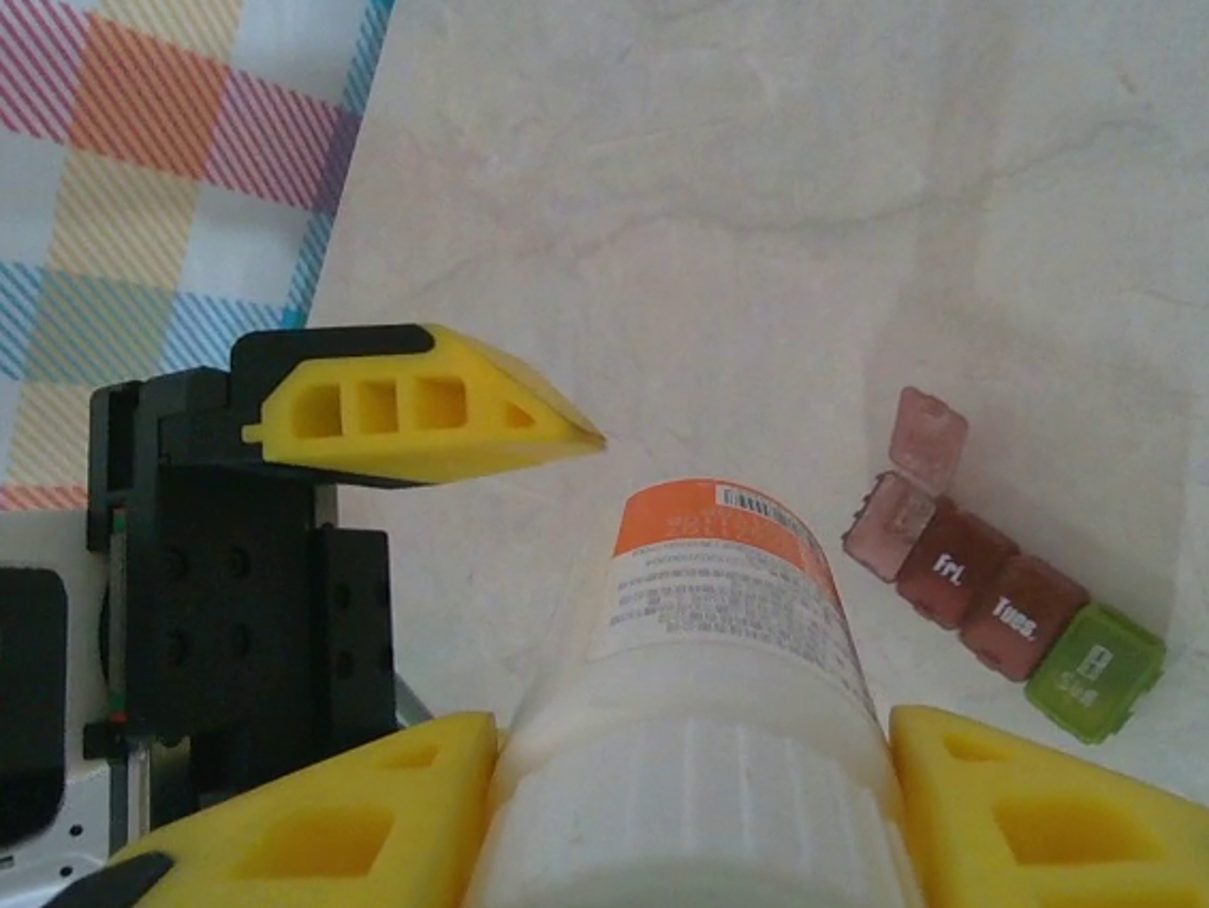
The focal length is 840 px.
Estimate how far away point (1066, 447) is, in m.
0.31
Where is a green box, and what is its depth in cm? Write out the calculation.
Position in the image: (1105, 661)
Opposite edges: (1059, 726), (1133, 624)
Span in pixels = sqrt((1133 - 1059)^2 + (726 - 624)^2) = 126 px
Real span ≈ 4.2 cm
Distance = focal length * real span / span in pixels = 840 * 4.2 / 126 = 28.0 cm
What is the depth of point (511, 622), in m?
0.49
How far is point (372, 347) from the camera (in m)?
0.16
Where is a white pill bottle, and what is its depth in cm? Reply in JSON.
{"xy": [697, 793], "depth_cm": 6.6}
